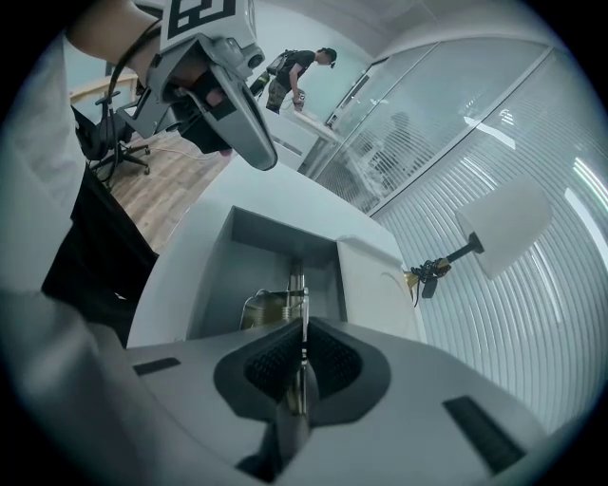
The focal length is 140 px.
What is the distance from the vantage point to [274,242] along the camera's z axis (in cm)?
16.5

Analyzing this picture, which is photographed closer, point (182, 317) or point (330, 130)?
point (182, 317)

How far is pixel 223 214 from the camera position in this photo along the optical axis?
176 mm

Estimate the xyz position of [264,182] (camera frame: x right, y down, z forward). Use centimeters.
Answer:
(-8.0, -12.1, 26.4)

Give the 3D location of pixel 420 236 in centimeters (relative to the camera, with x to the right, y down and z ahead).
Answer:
(45.1, -2.9, 47.2)

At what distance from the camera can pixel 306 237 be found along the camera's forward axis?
0.527 feet

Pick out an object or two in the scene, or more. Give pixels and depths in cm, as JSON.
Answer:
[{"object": "grey rectangular open-topped container", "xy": [270, 250], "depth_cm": 17.6}]

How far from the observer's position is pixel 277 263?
0.573 feet

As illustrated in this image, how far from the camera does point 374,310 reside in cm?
13.7

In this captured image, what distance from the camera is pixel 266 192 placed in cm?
25.4

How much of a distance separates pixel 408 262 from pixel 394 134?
2.995 feet

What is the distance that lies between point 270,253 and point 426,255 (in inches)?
21.59

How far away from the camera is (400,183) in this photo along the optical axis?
0.630 m

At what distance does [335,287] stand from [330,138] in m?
1.897

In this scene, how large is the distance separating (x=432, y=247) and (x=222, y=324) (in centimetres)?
62.1

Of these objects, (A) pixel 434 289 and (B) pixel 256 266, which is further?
(A) pixel 434 289

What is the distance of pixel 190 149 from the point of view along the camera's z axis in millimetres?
1236

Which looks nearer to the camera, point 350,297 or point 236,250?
point 350,297
